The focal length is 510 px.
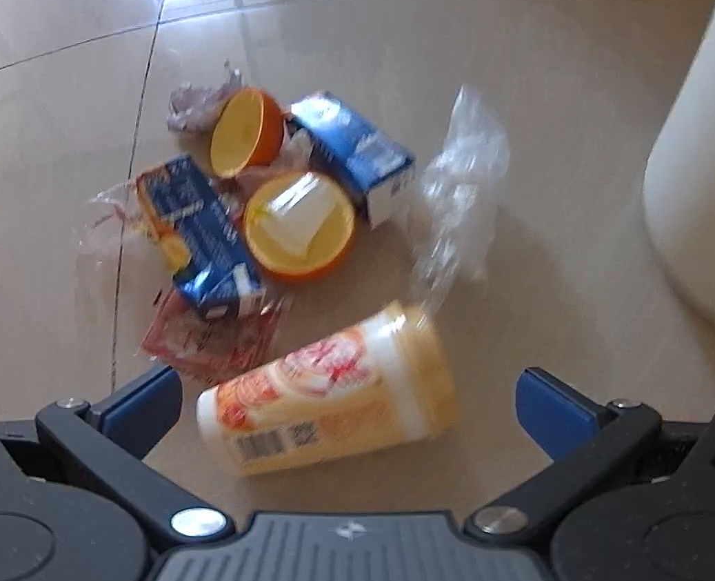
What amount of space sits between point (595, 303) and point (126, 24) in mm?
591

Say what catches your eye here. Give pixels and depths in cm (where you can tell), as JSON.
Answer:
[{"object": "red wrapper", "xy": [212, 345], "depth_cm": 34.1}, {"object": "yellow drink cup", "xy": [334, 416], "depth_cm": 26.3}, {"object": "clear plastic wrapper", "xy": [460, 193]}]

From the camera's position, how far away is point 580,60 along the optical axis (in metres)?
0.49

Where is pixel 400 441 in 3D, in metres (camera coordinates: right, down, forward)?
(0.024, 0.083, 0.275)

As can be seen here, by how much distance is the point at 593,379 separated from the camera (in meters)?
0.33

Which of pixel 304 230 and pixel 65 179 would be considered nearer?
pixel 304 230

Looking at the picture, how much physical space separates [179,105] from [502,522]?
0.45m

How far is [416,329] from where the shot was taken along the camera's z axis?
268 millimetres

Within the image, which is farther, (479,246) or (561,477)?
(479,246)

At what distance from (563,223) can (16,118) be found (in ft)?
1.86

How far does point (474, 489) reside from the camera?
12.07 inches

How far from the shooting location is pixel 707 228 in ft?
0.96

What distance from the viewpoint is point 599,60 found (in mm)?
490

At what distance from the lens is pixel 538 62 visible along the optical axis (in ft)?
1.58

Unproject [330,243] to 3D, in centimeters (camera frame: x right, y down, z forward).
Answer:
(-1.8, -3.0, 33.8)

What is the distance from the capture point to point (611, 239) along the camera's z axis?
0.38 meters

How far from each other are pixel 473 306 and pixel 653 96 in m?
0.34
